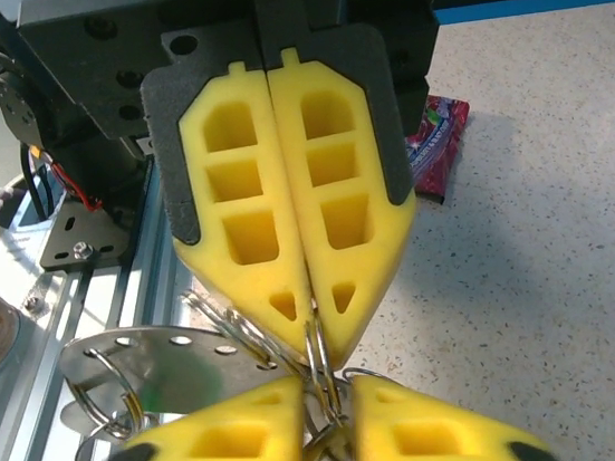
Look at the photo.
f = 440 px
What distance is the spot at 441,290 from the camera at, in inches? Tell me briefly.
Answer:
The spot at 441,290 is at a depth of 11.6 in.
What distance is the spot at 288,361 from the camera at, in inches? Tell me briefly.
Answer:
The spot at 288,361 is at a depth of 3.8 in.
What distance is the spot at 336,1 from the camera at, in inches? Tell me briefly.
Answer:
The spot at 336,1 is at a depth of 3.8 in.
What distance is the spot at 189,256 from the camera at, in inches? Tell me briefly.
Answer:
The spot at 189,256 is at a depth of 3.5 in.
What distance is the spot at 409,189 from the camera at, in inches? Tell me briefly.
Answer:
The spot at 409,189 is at a depth of 3.6 in.
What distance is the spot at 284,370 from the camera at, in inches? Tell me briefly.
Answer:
The spot at 284,370 is at a depth of 4.2 in.
